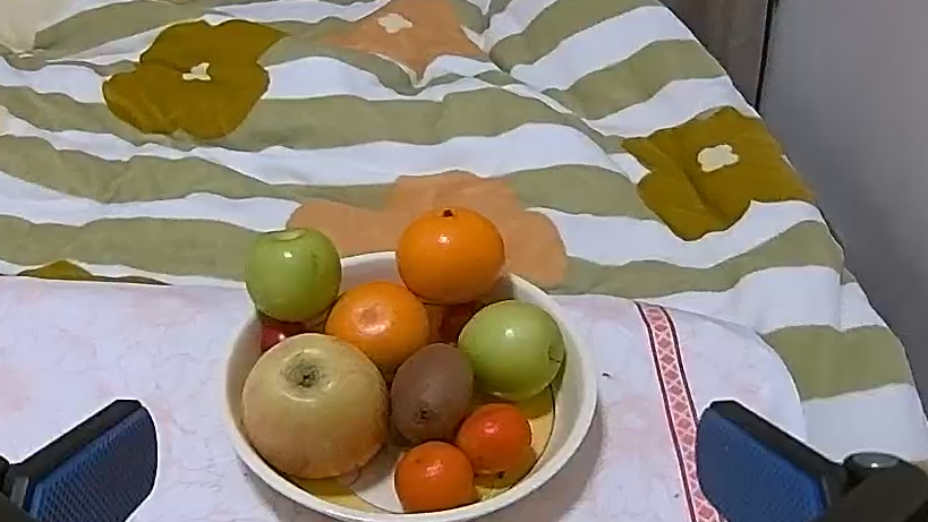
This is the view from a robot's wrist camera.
Suppose a fan blew on the yellowish apple from the side that faces away from the centre of the picture. Which way would it get pushed, right or left?
(A) left (B) right
Answer: (B)
If the image were mirrored left to right before planning, on which side, right or left, would the yellowish apple appear?
(A) right (B) left
Answer: (A)
